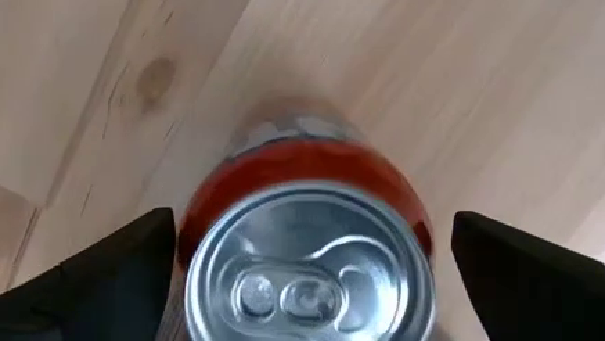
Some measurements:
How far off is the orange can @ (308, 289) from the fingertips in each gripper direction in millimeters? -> 5mm to the left, 6mm down, 16mm back
